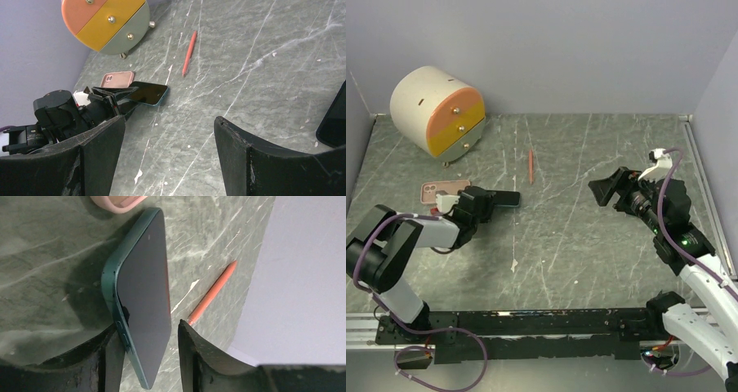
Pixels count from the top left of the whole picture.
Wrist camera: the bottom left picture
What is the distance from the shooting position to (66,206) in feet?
0.290

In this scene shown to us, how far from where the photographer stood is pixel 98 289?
12.4 cm

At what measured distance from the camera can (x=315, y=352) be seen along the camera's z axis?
2.080 ft

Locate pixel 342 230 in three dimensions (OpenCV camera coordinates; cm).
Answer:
(30.2, -11.2, 38.9)

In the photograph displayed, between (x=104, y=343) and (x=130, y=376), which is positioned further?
(x=130, y=376)

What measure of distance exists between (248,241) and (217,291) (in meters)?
0.133

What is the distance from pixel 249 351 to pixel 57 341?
0.840 meters

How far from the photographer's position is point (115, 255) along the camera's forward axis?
0.103m

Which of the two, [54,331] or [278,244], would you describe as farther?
[278,244]

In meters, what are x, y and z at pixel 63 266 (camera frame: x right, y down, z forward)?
(-0.054, -0.013, 0.099)

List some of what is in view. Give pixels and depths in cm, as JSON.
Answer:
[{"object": "phone", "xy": [142, 292], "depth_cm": 12.9}]

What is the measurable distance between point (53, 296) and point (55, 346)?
1.28 inches

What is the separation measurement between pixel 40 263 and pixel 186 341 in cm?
8.0

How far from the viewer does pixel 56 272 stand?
0.097 meters

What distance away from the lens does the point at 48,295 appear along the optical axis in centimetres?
9.8

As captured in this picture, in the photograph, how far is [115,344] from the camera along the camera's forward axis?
117 millimetres

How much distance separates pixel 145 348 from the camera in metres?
0.158

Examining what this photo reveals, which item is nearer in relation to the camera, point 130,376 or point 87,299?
point 87,299
